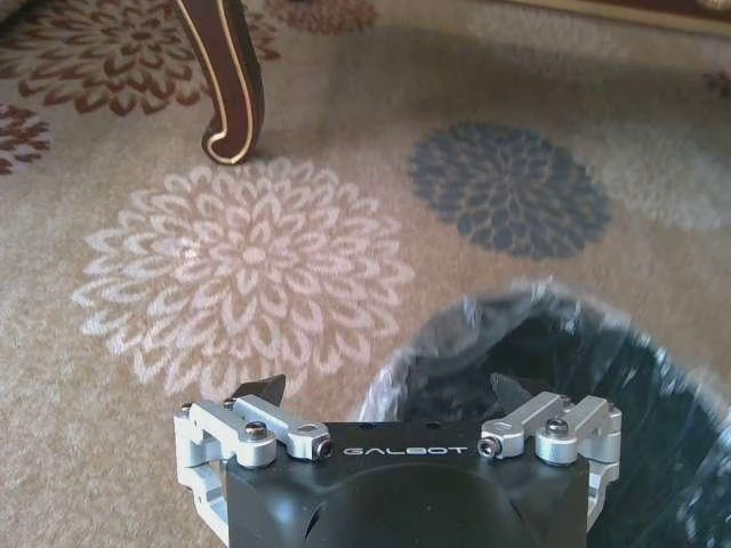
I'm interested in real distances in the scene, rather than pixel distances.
distance between point (59, 88) and point (353, 54) = 59.8 cm
distance camera to point (215, 50) = 60.8 cm
depth to point (353, 54) = 103.2 cm
distance from camera to point (521, 43) = 118.4 cm
farther of point (59, 88) and point (629, 399) = Point (59, 88)
